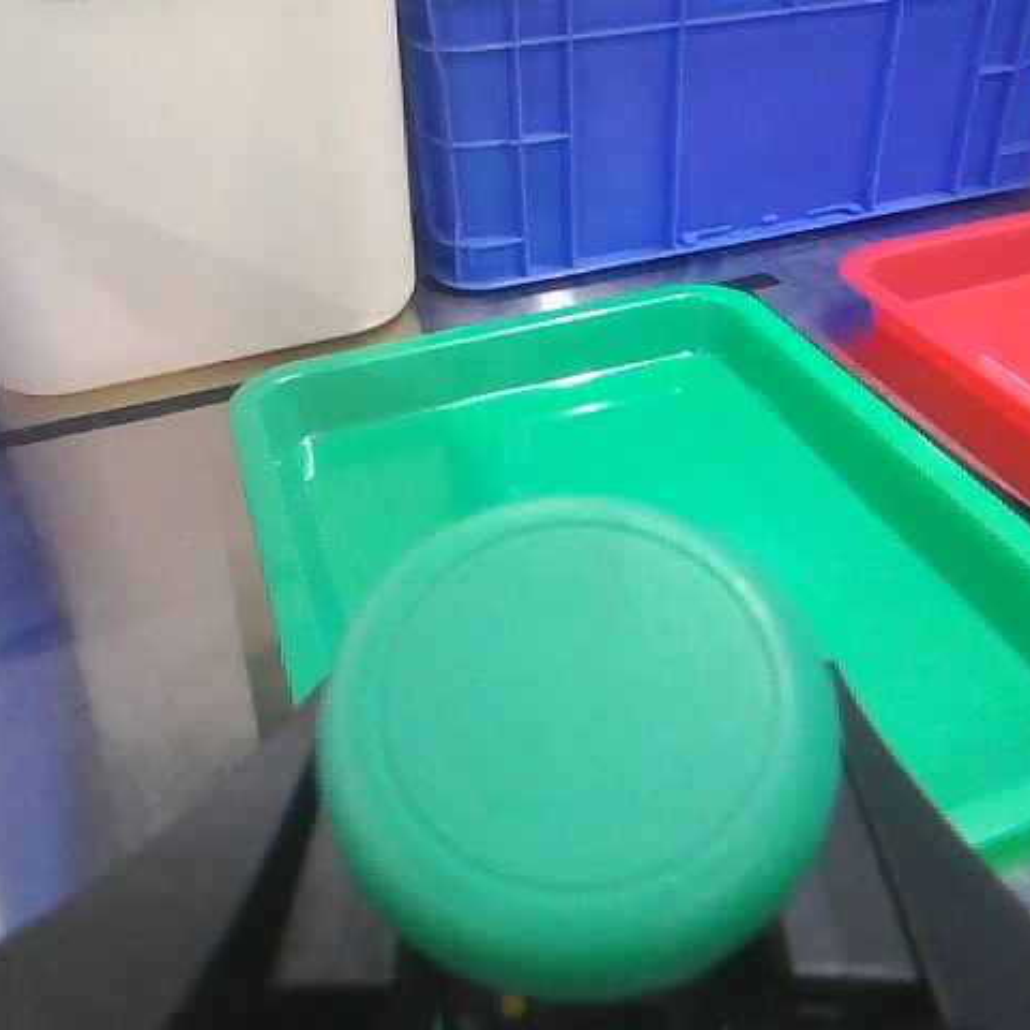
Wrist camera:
Between the green tray located at (1024, 696) and the large round green button located at (580, 713), what's closest to the camera? -> the large round green button
Does the large round green button located at (580, 713) measure less than 2 cm from side to side? Yes or no? -> no
